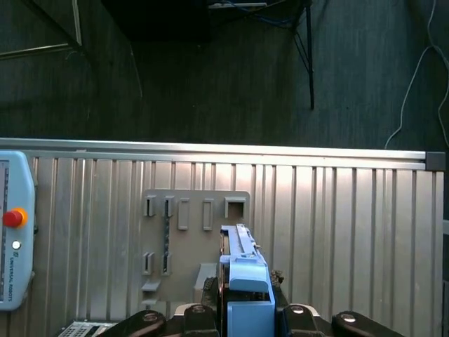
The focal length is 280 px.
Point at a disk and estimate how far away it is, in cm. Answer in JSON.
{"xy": [245, 269], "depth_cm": 12.9}
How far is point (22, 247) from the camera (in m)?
0.503
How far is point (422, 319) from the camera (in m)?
0.536
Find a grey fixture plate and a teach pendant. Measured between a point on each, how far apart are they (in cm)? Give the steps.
Grey fixture plate: at (196, 232), depth ≈ 53.4 cm
Teach pendant: at (13, 232), depth ≈ 50.4 cm
Difference across the image ≈ 33.4 cm
Depth difference = 53.4 - 50.4 = 3.0 cm
Distance = sqrt(difference across the image^2 + depth difference^2) = sqrt(33.4^2 + 3.0^2) = 33.5 cm
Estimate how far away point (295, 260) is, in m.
0.543
